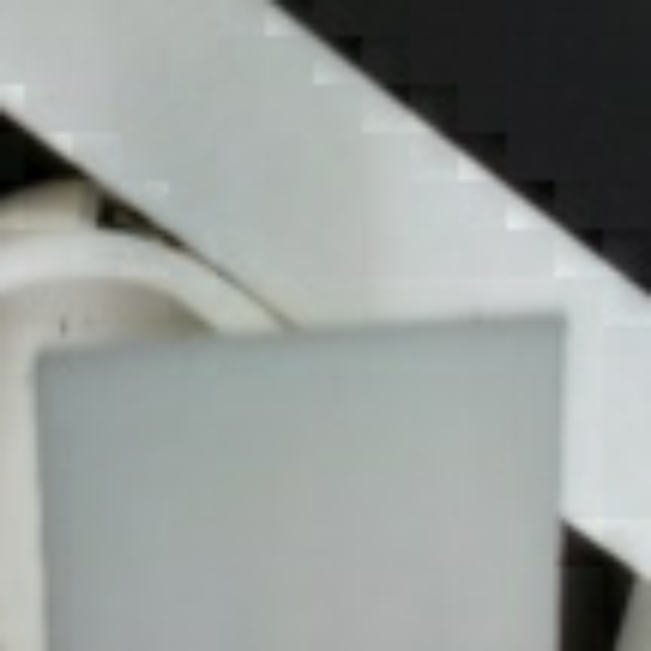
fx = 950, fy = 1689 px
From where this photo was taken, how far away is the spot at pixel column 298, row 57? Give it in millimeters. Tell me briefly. It's about 125 mm away.
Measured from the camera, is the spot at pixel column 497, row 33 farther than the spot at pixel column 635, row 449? Yes
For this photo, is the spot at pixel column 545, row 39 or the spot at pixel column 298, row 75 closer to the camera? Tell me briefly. I'd say the spot at pixel column 298, row 75.
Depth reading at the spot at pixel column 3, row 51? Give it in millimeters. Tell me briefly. About 118 mm.
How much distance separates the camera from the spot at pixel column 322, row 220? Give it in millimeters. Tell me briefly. Estimated at 128 mm.
